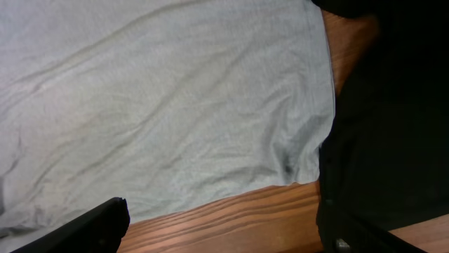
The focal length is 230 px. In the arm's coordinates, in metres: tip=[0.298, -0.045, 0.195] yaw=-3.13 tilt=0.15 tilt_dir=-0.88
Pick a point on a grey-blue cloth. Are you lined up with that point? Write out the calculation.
Grey-blue cloth: pixel (167, 93)
Going straight down, the gripper lands at: (238, 103)
Error right in the image ≈ -0.093 m
Error up in the image ≈ 0.010 m
Image right, in the arm's axes = (cos(yaw), sin(yaw)) = (cos(-3.13), sin(-3.13)) = (-1.000, -0.012)
Image up, in the arm's axes = (-sin(yaw), cos(yaw)) = (0.012, -1.000)
Move = error right * image right + error up * image up = -0.093 * (-1.000, -0.012) + 0.010 * (0.012, -1.000) = (0.093, -0.009) m
Goal = tip + move = (0.298, -0.045) + (0.093, -0.009) = (0.391, -0.054) m
Distance to move = sqrt(0.093^2 + (-0.009)^2) = 0.093 m
Lined up (within 0.02 m)? 0.093 >= 0.02, so no
